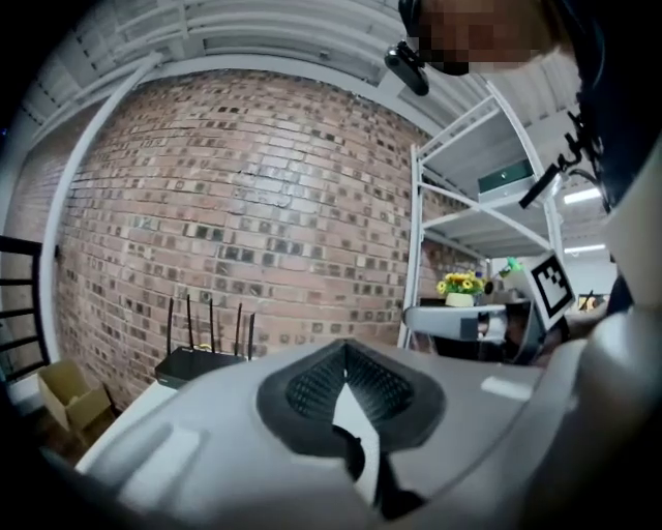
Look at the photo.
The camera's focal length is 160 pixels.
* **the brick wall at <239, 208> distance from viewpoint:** 54.6 cm
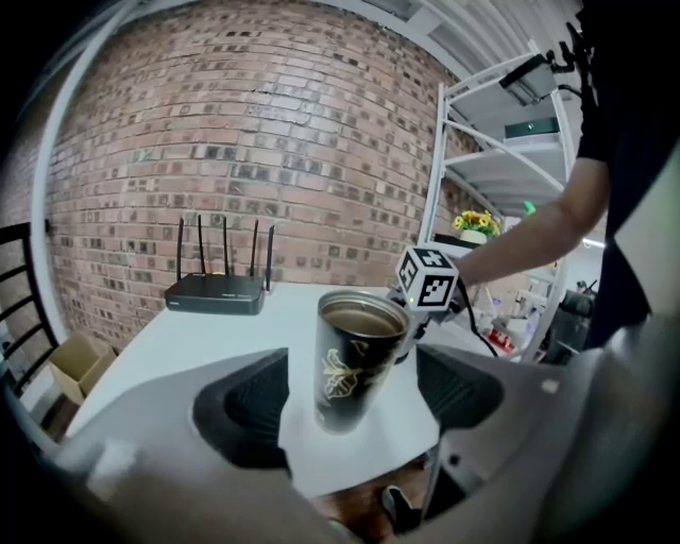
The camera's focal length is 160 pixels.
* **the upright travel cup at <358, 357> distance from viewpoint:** 10.8 cm
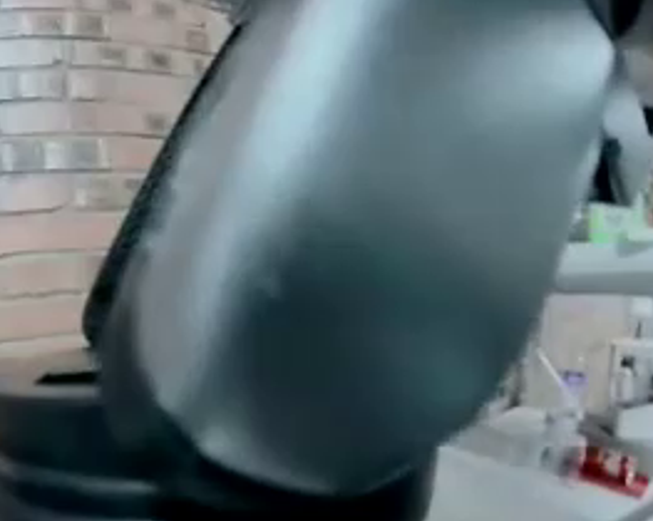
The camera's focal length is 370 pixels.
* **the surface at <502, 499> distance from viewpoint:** 36.1 cm
